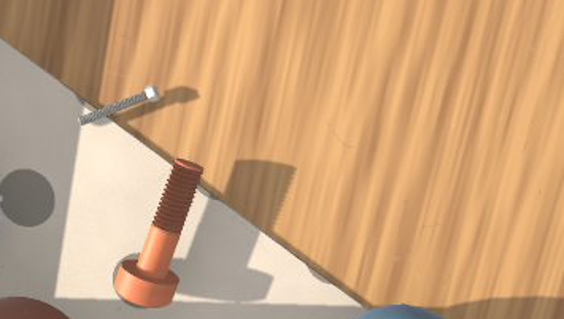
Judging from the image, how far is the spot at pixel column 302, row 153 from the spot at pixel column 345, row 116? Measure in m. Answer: They're about 0.018 m apart.
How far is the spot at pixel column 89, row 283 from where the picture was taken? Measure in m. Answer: 0.222 m, roughly.
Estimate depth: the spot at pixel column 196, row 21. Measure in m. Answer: The depth is 0.213 m.
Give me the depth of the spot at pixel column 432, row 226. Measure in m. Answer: 0.207 m from the camera.
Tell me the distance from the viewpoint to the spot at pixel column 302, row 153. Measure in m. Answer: Its depth is about 0.211 m.
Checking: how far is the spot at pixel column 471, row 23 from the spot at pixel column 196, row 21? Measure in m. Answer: Approximately 0.087 m.
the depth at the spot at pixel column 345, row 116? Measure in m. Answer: 0.208 m, roughly.
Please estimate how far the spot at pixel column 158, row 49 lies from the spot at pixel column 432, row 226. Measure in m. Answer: I'd say 0.106 m.
